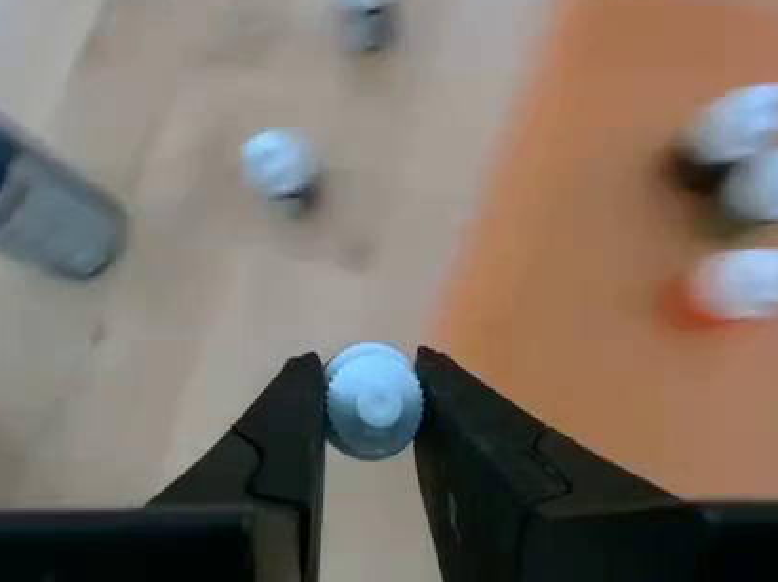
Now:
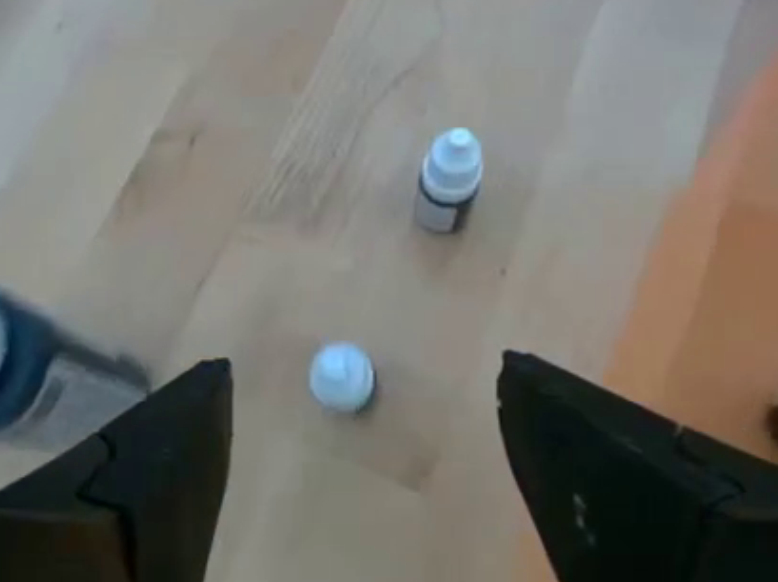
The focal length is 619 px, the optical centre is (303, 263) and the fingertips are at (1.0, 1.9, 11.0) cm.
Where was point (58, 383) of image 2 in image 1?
[22, 183]
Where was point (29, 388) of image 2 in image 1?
out of view
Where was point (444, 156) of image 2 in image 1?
out of view
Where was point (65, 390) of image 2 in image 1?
[31, 191]
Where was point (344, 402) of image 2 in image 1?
[280, 187]
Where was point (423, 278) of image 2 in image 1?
[357, 89]
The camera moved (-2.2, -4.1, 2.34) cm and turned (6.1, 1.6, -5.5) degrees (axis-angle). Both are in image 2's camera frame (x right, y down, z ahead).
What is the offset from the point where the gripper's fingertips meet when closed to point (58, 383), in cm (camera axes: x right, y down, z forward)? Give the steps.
In image 1: (22, 183)
Lens distortion: small
With the camera's turn undone = (22, 183) rotated by (-6.1, -1.6, 5.5) degrees = (10, 221)
Parallax in y = 221 − 383 = -162 px
Pixels from centre = 221 − 263 = -42 px
Depth = (focal length × move down − pixels from centre × move ahead) ÷ parallax = (619 × (-4.1) − (-42) × 2.34) ÷ (-162) = (-2537.9 − (-98.28)) ÷ (-162) = -2439.62 ÷ (-162) = 15.1 cm
Right of the camera = (x − centre x) × depth ÷ focal length = (58 − 303) × 15.1 ÷ 619 = -6.0 cm
Down from the camera = (y − centre y) × depth ÷ focal length = (383 − 263) × 15.1 ÷ 619 = 2.9 cm
Offset = (right, down, depth) − fingertips = (-6.0, 2.9, 15.1) − (1.0, 1.9, 11.0) = (-7.0, 1.0, 4.1) cm
Between the fingers? no
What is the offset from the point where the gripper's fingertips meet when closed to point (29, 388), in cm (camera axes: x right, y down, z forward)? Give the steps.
In image 1: out of view, so can't triangulate
Depth by eye ≈ 13.8 cm
Right of the camera = (x − centre x) × depth ÷ focal length = (29 − 303) × 13.8 ÷ 619 = -6.1 cm
Down from the camera = (y − centre y) × depth ÷ focal length = (388 − 263) × 13.8 ÷ 619 = 2.8 cm
Offset = (right, down, depth) − fingertips = (-6.1, 2.8, 13.8) − (1.0, 1.9, 11.0) = (-7.1, 0.9, 2.8) cm
Between the fingers? no
